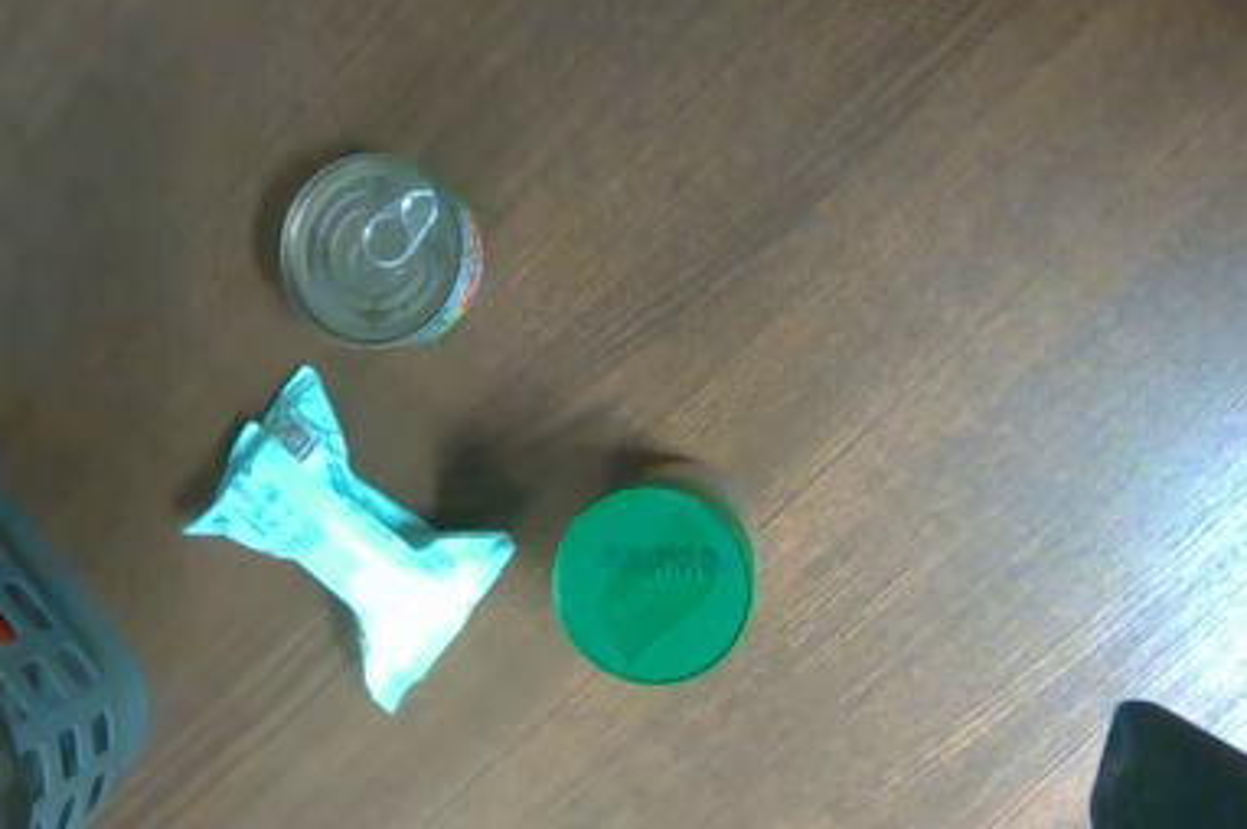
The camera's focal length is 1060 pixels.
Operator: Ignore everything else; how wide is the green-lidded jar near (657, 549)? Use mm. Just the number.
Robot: 65
